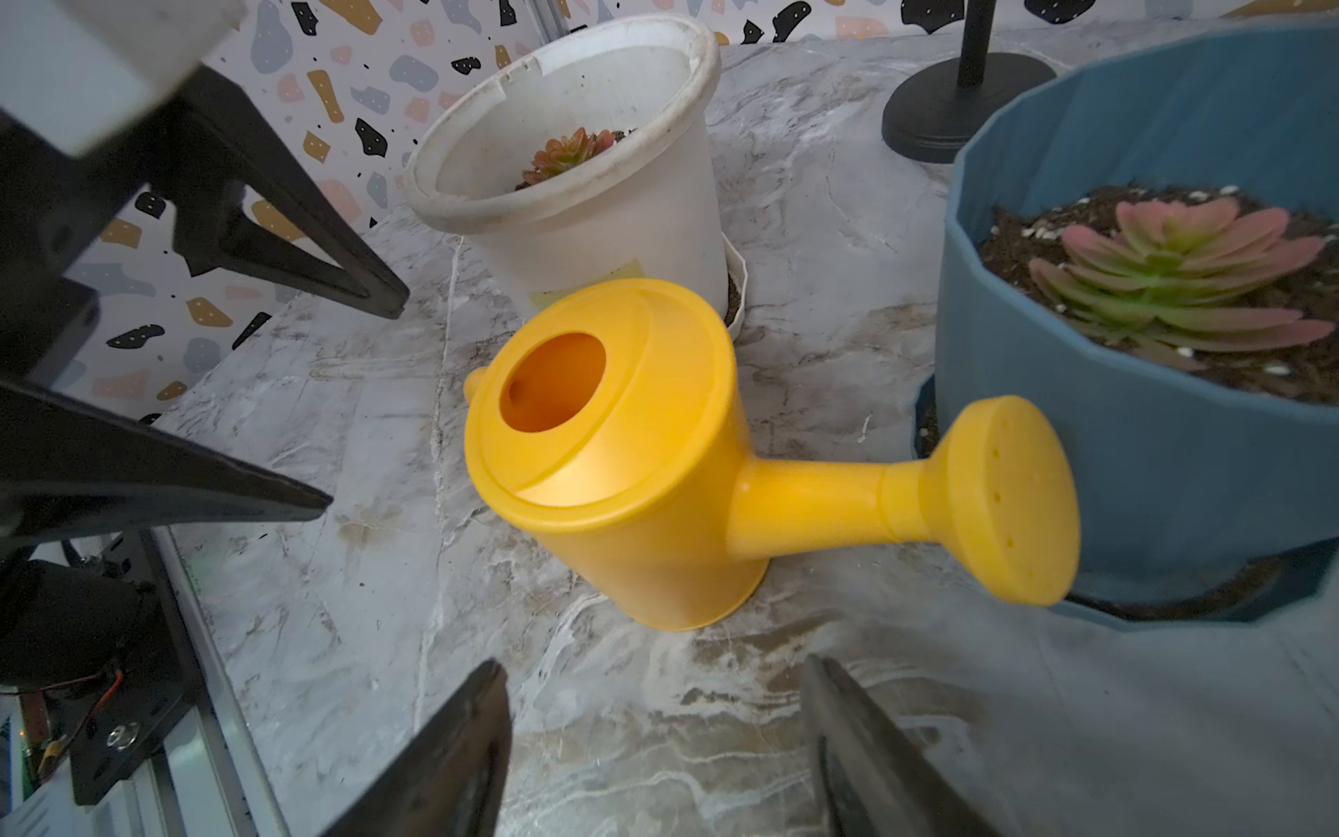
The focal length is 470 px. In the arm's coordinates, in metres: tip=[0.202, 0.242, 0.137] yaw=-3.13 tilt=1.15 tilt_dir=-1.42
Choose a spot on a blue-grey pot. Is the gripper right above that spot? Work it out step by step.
Blue-grey pot: pixel (1159, 472)
Where the gripper would land: (757, 746)
Offset right in the picture ~ 0.116 m
Offset up in the picture ~ 0.042 m
Picture right, in the arm's axes = (cos(yaw), sin(yaw)) = (cos(-3.13), sin(-3.13)) = (-1.000, -0.012)
Picture up, in the arm's axes = (-sin(yaw), cos(yaw)) = (0.012, -1.000)
Move = offset right * picture right + offset up * picture up = 0.116 * (-1.000, -0.012) + 0.042 * (0.012, -1.000) = (-0.115, -0.043) m
Goal = tip + move = (0.202, 0.242) + (-0.115, -0.043) = (0.087, 0.199) m
Length of the move = sqrt((-0.115)**2 + (-0.043)**2) = 0.123 m
Lined up (within 0.02 m)? 0.123 >= 0.02, so no
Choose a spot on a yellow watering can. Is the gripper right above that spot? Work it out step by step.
Yellow watering can: pixel (615, 448)
Where the gripper would land: (757, 746)
Offset right in the picture ~ -0.014 m
Offset up in the picture ~ 0.057 m
Picture right, in the arm's axes = (cos(yaw), sin(yaw)) = (cos(-3.13), sin(-3.13)) = (-1.000, -0.012)
Picture up, in the arm's axes = (-sin(yaw), cos(yaw)) = (0.012, -1.000)
Move = offset right * picture right + offset up * picture up = -0.014 * (-1.000, -0.012) + 0.057 * (0.012, -1.000) = (0.015, -0.057) m
Goal = tip + move = (0.202, 0.242) + (0.015, -0.057) = (0.217, 0.185) m
Length of the move = sqrt(0.015**2 + (-0.057)**2) = 0.059 m
Lined up (within 0.02 m)? 0.059 >= 0.02, so no
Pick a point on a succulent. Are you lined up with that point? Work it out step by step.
Succulent: pixel (1173, 277)
Where the gripper would land: (757, 746)
Offset right in the picture ~ 0.149 m
Offset up in the picture ~ 0.097 m
Picture right, in the arm's axes = (cos(yaw), sin(yaw)) = (cos(-3.13), sin(-3.13)) = (-1.000, -0.012)
Picture up, in the arm's axes = (-sin(yaw), cos(yaw)) = (0.012, -1.000)
Move = offset right * picture right + offset up * picture up = 0.149 * (-1.000, -0.012) + 0.097 * (0.012, -1.000) = (-0.148, -0.099) m
Goal = tip + move = (0.202, 0.242) + (-0.148, -0.099) = (0.054, 0.143) m
Length of the move = sqrt((-0.148)**2 + (-0.099)**2) = 0.178 m
Lined up (within 0.02 m)? 0.178 >= 0.02, so no
